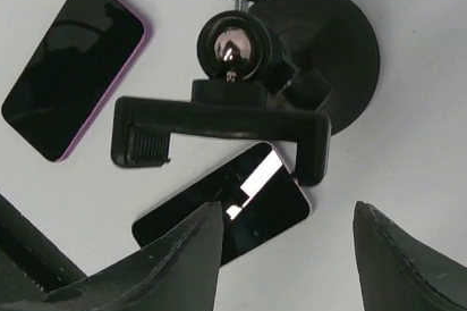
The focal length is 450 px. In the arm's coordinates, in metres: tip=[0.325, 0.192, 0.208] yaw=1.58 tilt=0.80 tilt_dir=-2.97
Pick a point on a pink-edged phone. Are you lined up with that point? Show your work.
Pink-edged phone: at (74, 68)
Where the gripper would land if lowered vertically: (332, 154)
Error right in the image ≈ -0.207 m
Error up in the image ≈ 0.069 m
Image right, in the arm's axes = (cos(yaw), sin(yaw)) = (cos(1.58), sin(1.58)) = (-0.009, 1.000)
Image up, in the arm's axes = (-sin(yaw), cos(yaw)) = (-1.000, -0.009)
Move = error right × image right + error up × image up = -0.207 × (-0.009, 1.000) + 0.069 × (-1.000, -0.009) = (-0.067, -0.208) m
Target = tip + move = (0.325, 0.192) + (-0.067, -0.208) = (0.258, -0.016) m
Distance to move = √((-0.067)² + (-0.208)²) = 0.219 m
Lined up (within 0.02 m)? 0.219 ≥ 0.02, so no
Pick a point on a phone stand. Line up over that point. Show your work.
Phone stand: at (314, 52)
Where the gripper would land if lowered vertically: (332, 154)
Error right in the image ≈ -0.012 m
Error up in the image ≈ 0.074 m
Image right, in the arm's axes = (cos(yaw), sin(yaw)) = (cos(1.58), sin(1.58)) = (-0.009, 1.000)
Image up, in the arm's axes = (-sin(yaw), cos(yaw)) = (-1.000, -0.009)
Move = error right × image right + error up × image up = -0.012 × (-0.009, 1.000) + 0.074 × (-1.000, -0.009) = (-0.074, -0.013) m
Target = tip + move = (0.325, 0.192) + (-0.074, -0.013) = (0.251, 0.179) m
Distance to move = √((-0.074)² + (-0.013)²) = 0.075 m
Lined up before moving (within 0.02 m)? 0.075 ≥ 0.02, so no
